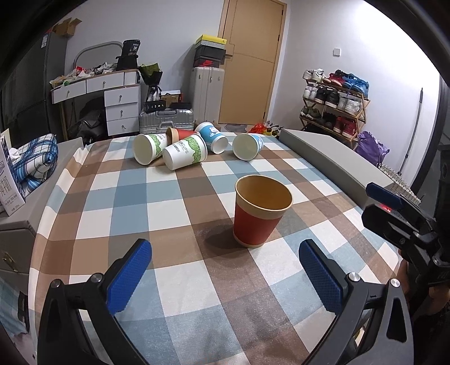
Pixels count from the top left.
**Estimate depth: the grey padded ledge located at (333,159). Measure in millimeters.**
452 mm

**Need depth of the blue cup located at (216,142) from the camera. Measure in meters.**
0.434 m

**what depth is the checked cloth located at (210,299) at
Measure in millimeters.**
166 mm

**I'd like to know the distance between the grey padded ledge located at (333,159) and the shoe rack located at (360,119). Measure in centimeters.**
112.6 cm

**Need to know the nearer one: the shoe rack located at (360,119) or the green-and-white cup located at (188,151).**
The green-and-white cup

